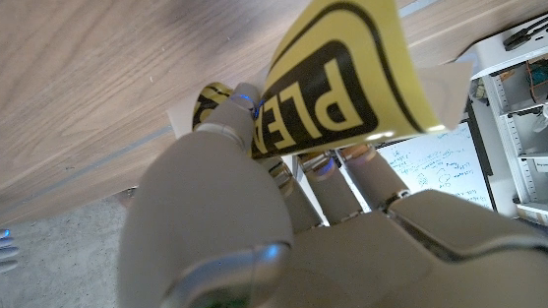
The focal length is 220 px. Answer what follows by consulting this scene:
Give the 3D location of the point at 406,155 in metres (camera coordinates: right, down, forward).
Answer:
(1.056, 0.020, 1.762)

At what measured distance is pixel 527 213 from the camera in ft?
5.263

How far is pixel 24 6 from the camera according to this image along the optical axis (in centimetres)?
11.7

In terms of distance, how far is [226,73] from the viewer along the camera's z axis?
0.233 m

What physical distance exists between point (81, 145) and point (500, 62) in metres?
0.646

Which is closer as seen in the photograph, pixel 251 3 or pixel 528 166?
pixel 251 3

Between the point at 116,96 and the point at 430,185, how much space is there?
2.037m

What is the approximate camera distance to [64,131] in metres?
0.245

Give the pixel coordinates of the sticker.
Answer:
[347,74]

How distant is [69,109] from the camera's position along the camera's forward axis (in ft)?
0.695

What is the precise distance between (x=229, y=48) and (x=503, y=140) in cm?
223.7

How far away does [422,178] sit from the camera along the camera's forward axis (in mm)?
1721

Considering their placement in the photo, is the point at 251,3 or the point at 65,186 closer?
the point at 251,3

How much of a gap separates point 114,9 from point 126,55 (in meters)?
0.041

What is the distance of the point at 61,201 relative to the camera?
0.588 meters

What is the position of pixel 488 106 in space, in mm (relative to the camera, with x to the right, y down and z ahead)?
(1641, -325, 1736)

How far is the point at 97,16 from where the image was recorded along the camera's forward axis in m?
0.135
